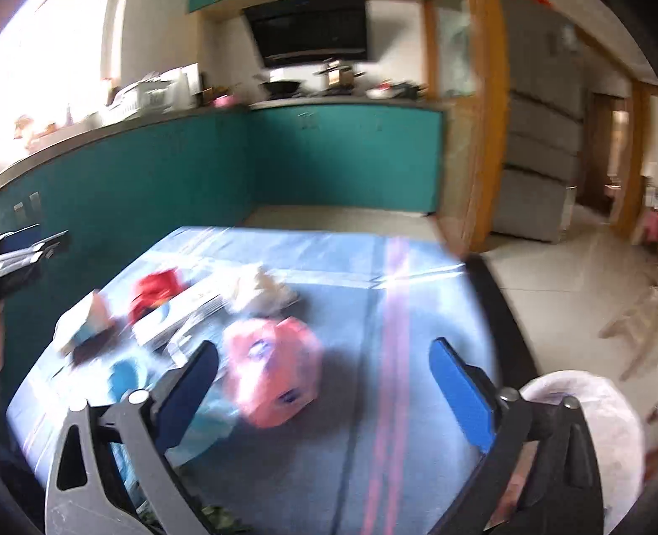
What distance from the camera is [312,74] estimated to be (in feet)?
5.354

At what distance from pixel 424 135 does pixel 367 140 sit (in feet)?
1.215

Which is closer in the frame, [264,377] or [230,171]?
[264,377]

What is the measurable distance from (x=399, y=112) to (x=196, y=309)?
1.600m

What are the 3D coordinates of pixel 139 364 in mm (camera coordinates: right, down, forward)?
(-198, 101, 201)

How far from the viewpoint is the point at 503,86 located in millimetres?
763

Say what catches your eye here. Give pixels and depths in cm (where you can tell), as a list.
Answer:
- pink bag [273,366]: 15.6 cm
- lined bin [605,420]
- blue tablecloth [329,257]: 37.1 cm

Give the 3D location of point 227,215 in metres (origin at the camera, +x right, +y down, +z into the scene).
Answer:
(-0.616, -0.315, 1.470)

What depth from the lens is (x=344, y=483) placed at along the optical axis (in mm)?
130

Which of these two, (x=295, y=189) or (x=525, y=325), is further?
(x=295, y=189)

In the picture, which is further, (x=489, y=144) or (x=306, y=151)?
(x=306, y=151)

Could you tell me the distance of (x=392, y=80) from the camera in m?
1.608

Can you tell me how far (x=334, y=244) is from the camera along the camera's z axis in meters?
0.401

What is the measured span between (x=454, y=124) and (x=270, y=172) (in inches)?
49.20

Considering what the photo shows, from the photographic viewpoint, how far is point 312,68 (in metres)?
1.604

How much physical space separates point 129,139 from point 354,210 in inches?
57.52

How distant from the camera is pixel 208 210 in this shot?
49.67 inches

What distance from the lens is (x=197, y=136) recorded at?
1.042 m
